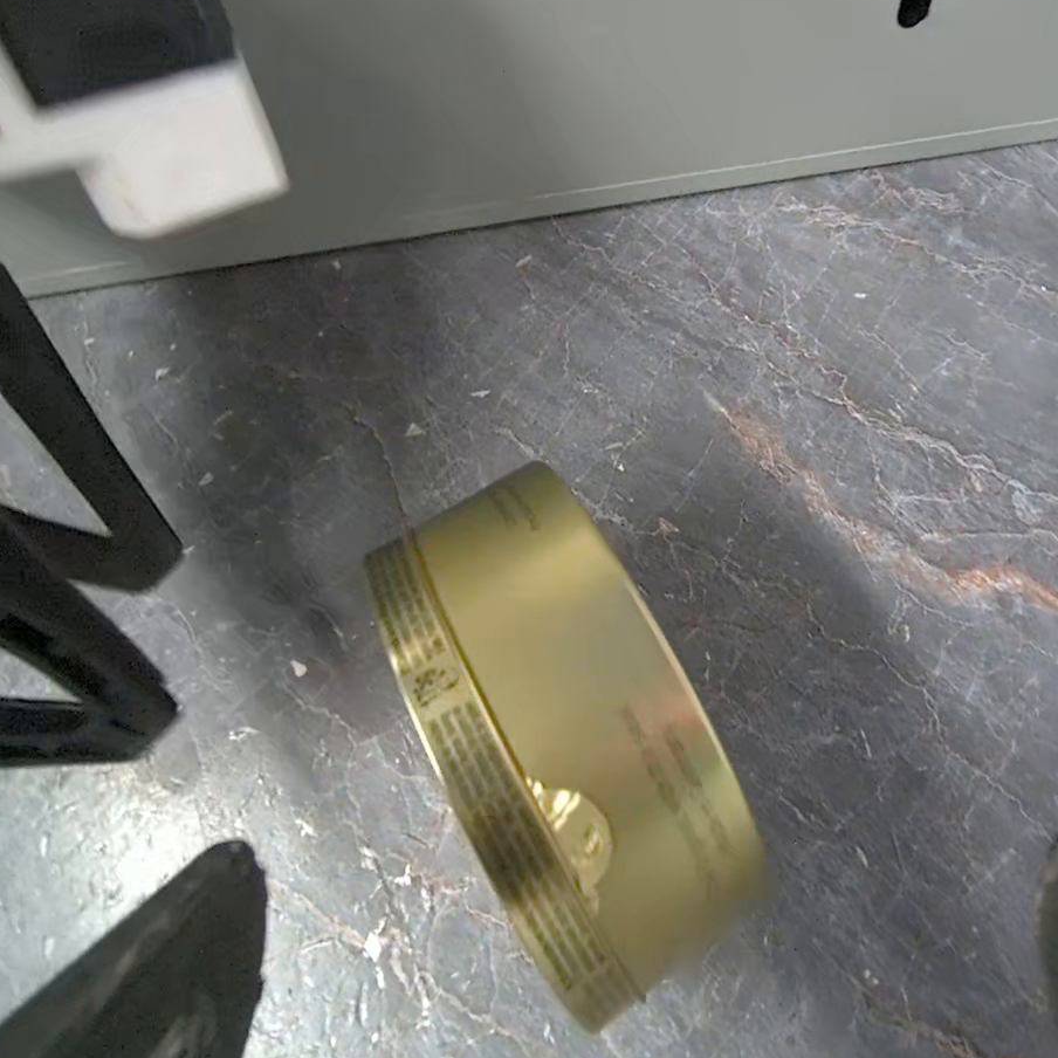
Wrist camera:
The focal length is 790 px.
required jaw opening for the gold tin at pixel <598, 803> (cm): 4.1
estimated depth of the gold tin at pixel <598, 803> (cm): 12.3
